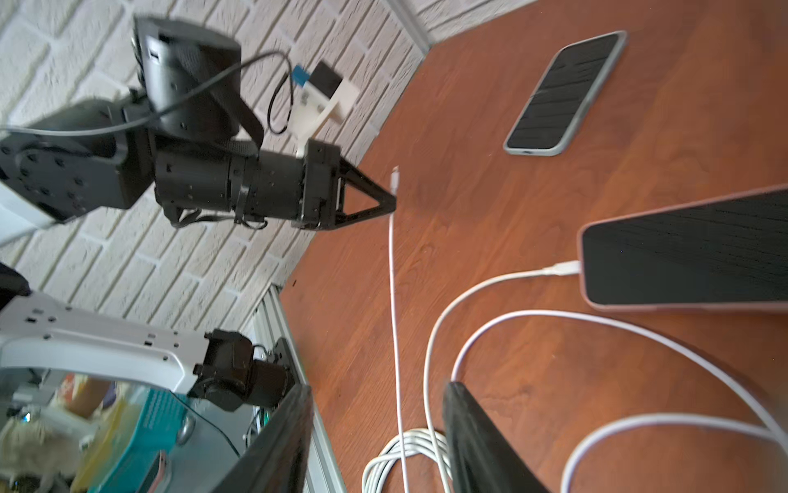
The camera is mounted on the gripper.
<question>To get my fingers lined up with the pink case at (699, 305), which way and how far do I move sideways in mm? Leave out the unit. Positive means right.</question>
<answer>+204</answer>
<question>How far to the left or right of where the gripper is pointing is the phone at (546, 127) in mm? Leave out the unit. Use signs: + is right.</question>
<answer>+191</answer>
<question>Which way in the onboard image, up or down, gets the tool pointing at the phone at (546, 127)?</question>
<answer>up</answer>
<question>In the direction the gripper is pointing, how far off is the phone at (546, 127) in mm? Leave out the unit.</question>
<answer>283</answer>
<question>how much further does the gripper need to advance to be level with the pink case at (699, 305)
(Unit: mm) Leave out the unit.</question>
<answer>81</answer>
